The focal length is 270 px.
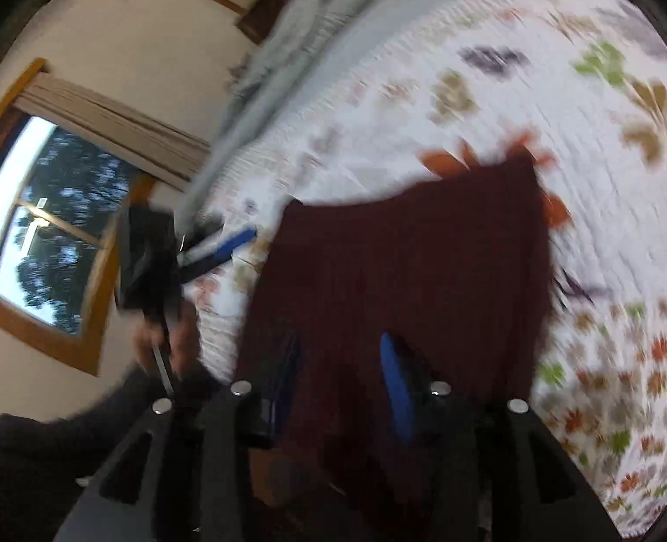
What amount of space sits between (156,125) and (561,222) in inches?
83.46

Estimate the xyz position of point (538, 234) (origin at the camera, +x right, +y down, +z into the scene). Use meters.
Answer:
(0.119, -0.021, 0.122)

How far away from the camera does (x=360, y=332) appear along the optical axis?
189mm

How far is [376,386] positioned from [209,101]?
2417 mm

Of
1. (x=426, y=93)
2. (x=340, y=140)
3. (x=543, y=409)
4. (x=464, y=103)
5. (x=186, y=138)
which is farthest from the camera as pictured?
(x=186, y=138)

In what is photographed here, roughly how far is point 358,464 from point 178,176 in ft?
6.137

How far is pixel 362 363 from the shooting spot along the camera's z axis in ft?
0.583

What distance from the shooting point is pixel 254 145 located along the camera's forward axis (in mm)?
904

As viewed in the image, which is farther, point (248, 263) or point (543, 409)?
point (248, 263)

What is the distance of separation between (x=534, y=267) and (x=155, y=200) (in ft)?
6.587

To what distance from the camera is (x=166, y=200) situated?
5.158 feet

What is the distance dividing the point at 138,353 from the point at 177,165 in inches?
67.95

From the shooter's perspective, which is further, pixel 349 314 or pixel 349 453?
pixel 349 314

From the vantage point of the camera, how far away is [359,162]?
314 millimetres

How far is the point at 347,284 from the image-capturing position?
0.217 metres

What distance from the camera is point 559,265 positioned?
11.1 cm

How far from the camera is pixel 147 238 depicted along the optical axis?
0.226 meters

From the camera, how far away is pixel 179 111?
5.048ft

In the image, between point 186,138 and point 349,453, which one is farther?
point 186,138

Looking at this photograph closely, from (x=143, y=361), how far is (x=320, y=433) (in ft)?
0.597

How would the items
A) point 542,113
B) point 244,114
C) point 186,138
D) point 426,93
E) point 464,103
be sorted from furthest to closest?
1. point 186,138
2. point 244,114
3. point 426,93
4. point 464,103
5. point 542,113

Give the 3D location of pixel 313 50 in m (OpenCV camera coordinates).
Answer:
(-0.084, -0.863, 0.785)

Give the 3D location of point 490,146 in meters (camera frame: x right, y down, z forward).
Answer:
(0.124, -0.100, 0.171)
